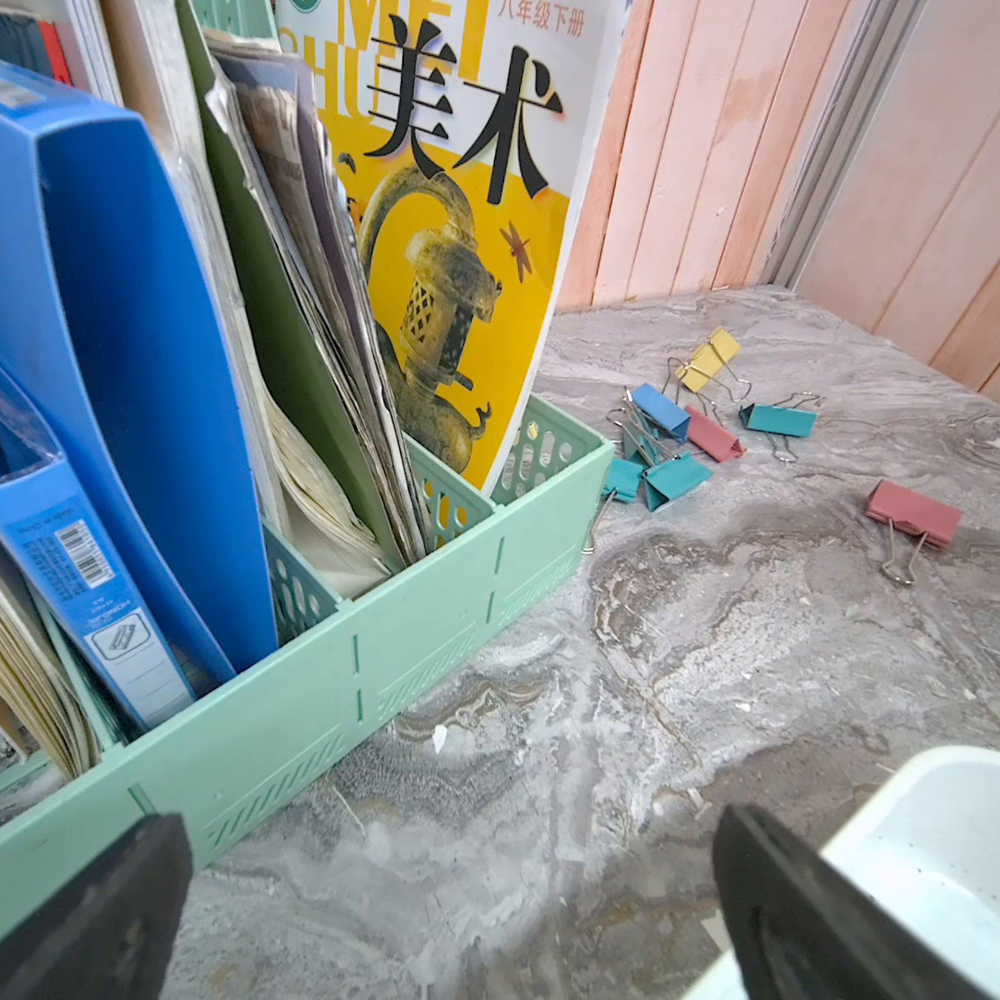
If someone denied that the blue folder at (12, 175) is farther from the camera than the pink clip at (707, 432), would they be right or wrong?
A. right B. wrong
A
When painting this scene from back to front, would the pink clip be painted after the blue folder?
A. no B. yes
A
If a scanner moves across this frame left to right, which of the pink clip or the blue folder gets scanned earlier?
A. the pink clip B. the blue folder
B
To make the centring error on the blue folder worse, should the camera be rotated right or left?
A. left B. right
B
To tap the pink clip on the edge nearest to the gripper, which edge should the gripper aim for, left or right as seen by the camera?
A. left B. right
A
